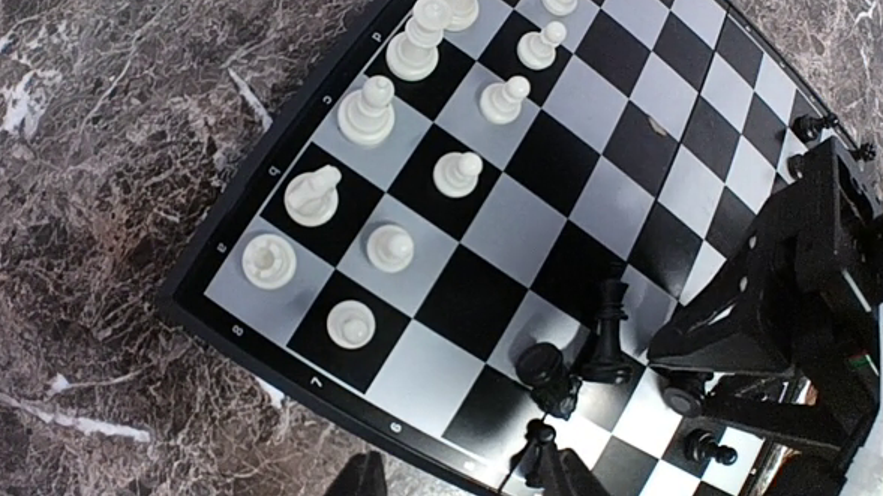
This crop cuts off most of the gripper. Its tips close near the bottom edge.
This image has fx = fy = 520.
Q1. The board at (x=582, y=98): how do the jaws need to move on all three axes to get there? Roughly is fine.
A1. Right by 51 mm; up by 42 mm; forward by 143 mm

